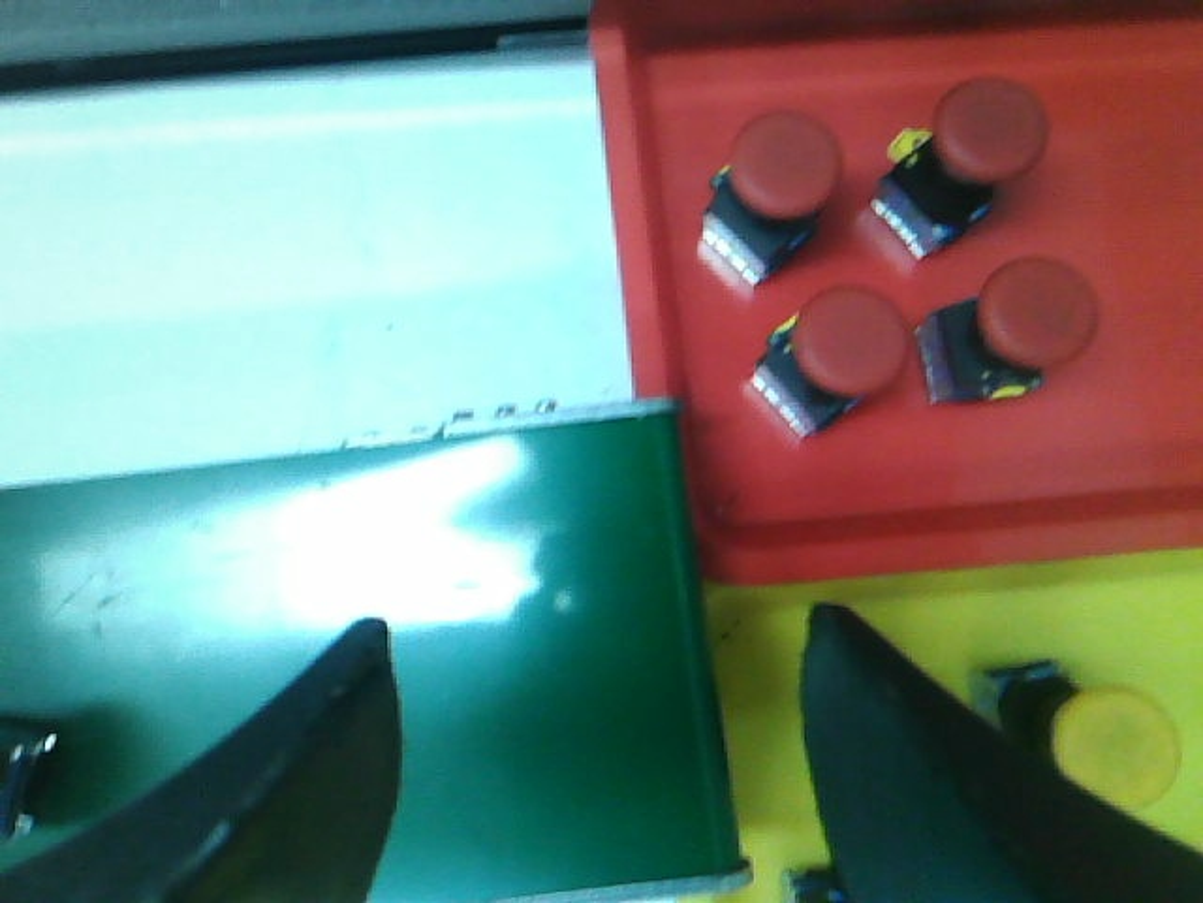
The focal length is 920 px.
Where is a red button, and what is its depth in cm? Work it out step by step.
Pixel: (850, 333)
Endpoints: (796, 323), (905, 359)
Size in the image = sqrt((905 - 796)**2 + (359 - 323)**2) = 115 px
Actual size ~ 3.6 cm
Depth = focal length * actual size / size in the image = 920 * 3.6 / 115 = 28.8 cm
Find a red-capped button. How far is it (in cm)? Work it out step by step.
Pixel: (782, 155)
Endpoints: (732, 165), (839, 165)
Size in the image = 839 - 732 = 107 px
Actual size ~ 3.5 cm
Depth = focal length * actual size / size in the image = 920 * 3.5 / 107 = 30.1 cm
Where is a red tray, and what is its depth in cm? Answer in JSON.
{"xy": [1087, 465], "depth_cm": 36.7}
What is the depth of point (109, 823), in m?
0.072
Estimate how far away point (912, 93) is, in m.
0.393
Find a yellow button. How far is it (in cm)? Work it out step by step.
Pixel: (1113, 734)
Endpoints: (1060, 709), (1173, 777)
Size in the image = sqrt((1173 - 1060)**2 + (777 - 709)**2) = 132 px
Actual size ~ 3.8 cm
Depth = focal length * actual size / size in the image = 920 * 3.8 / 132 = 26.5 cm
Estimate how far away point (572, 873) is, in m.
0.282
